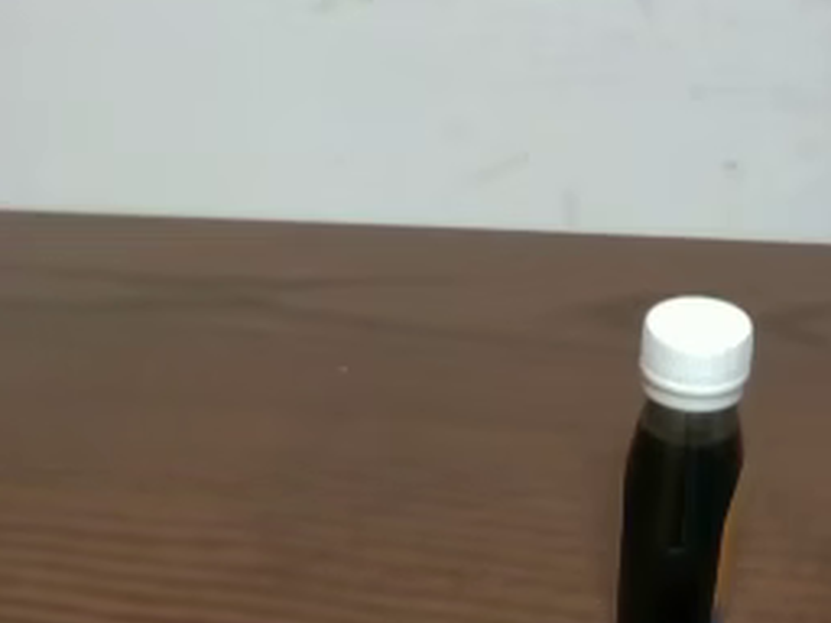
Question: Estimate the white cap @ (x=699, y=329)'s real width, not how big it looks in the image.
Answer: around 2.9 centimeters

